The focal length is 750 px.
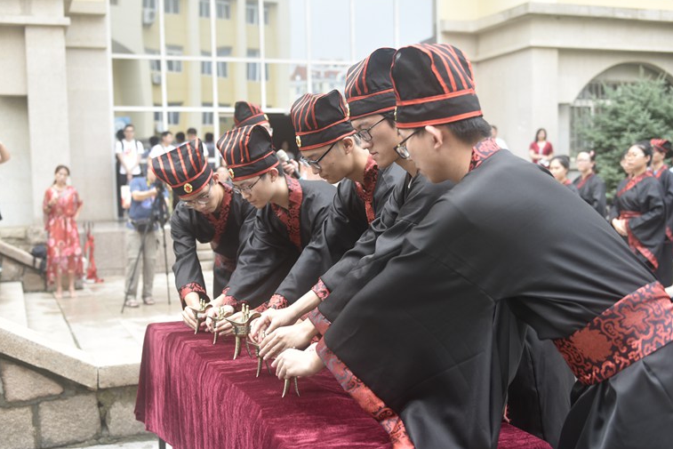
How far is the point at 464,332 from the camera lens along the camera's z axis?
1.96 meters

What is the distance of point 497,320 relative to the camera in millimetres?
2029

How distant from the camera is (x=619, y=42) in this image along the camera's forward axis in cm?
1621

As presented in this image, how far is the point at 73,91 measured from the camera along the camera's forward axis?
13.9 m

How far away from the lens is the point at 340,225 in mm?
3432

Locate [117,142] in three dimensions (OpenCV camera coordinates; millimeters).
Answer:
(-3956, -1478, 13434)

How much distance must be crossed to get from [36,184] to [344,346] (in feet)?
37.4

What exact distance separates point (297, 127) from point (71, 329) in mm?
5314

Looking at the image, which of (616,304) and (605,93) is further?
(605,93)

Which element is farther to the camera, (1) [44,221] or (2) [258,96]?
(2) [258,96]

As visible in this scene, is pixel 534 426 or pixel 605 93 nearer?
pixel 534 426

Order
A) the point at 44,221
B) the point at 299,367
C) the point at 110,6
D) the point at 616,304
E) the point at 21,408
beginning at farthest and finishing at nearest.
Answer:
the point at 110,6 > the point at 44,221 > the point at 21,408 > the point at 299,367 > the point at 616,304

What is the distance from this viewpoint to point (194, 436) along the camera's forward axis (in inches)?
121

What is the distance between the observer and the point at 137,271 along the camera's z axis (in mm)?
9045

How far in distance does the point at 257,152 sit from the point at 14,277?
8.13 m

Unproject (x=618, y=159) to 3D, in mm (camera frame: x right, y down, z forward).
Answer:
(5666, -1301, 15193)

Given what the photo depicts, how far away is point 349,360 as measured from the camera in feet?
6.85

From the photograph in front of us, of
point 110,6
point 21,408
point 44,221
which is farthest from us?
point 110,6

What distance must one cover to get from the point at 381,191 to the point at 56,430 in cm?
282

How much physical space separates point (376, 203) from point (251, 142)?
64cm

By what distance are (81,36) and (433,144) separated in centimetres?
1326

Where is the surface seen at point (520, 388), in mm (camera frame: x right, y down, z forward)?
(625, 560, 2537)

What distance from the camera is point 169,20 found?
1531cm
